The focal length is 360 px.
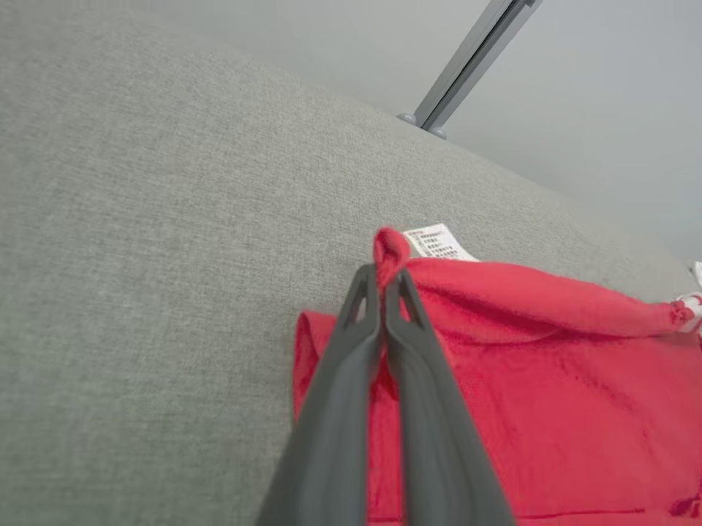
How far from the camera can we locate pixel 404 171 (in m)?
0.264

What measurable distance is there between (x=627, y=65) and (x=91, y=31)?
28.20 inches

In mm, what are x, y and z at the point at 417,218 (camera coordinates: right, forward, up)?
(44, 233, 29)

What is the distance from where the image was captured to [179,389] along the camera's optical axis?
0.415ft

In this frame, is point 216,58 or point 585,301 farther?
point 216,58

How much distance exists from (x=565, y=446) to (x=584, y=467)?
0.014 metres

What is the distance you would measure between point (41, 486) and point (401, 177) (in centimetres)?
23.2

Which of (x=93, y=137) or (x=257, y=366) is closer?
(x=257, y=366)

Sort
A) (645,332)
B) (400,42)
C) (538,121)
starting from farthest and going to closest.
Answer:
1. (538,121)
2. (400,42)
3. (645,332)

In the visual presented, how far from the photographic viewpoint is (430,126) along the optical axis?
25.16 inches

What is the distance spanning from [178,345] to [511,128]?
683 mm

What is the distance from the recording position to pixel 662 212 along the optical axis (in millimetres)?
810

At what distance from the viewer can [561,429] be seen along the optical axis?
0.179m

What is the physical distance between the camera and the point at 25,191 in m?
0.142

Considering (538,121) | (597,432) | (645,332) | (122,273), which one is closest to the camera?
(122,273)

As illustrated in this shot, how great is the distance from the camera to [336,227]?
0.197 metres

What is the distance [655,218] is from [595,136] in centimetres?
38.2

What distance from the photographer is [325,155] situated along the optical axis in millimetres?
233

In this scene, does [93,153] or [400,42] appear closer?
[93,153]

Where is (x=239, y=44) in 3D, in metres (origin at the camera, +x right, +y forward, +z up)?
(-0.163, 0.525, 0.319)

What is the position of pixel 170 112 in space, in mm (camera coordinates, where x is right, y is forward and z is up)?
(-96, 197, 80)

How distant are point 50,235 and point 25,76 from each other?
0.097m

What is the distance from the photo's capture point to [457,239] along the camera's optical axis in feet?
0.777
